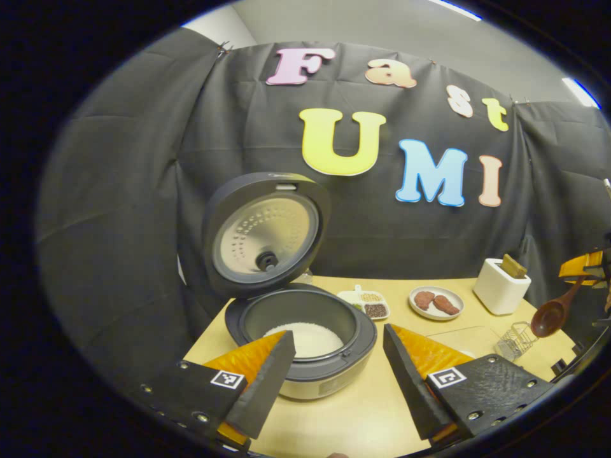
Prompt: How long would a straight line from the dark rice cooker at (x=337, y=372) to the point at (x=424, y=357) be (inches)? Return JSON.
Response: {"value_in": 7.9}

Prompt: Please report the distance between the lens and the dark rice cooker at (x=337, y=372). Use inches. Return JSON.
Response: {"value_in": 8.3}

Prompt: How far into the scene is the point at (x=408, y=175), counting from the camera (inches)? Return JSON.
Response: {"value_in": 29.1}

Prompt: depth from camera for the point at (x=240, y=168)
Use inches. Return JSON.
Response: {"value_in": 30.3}

